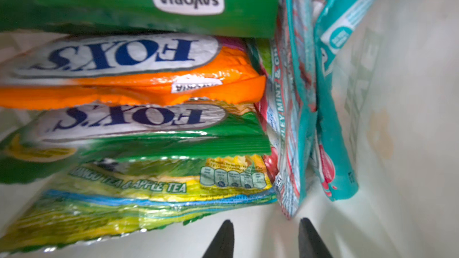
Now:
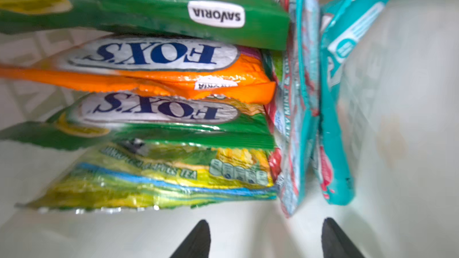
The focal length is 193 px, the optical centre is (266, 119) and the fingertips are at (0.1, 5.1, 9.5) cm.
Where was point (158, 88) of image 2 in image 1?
[125, 97]
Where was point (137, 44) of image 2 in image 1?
[97, 46]
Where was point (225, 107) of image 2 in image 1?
[211, 108]
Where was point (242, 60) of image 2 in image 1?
[225, 53]
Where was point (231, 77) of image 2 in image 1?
[214, 75]
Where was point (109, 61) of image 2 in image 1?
[64, 68]
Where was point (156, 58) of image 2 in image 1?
[122, 60]
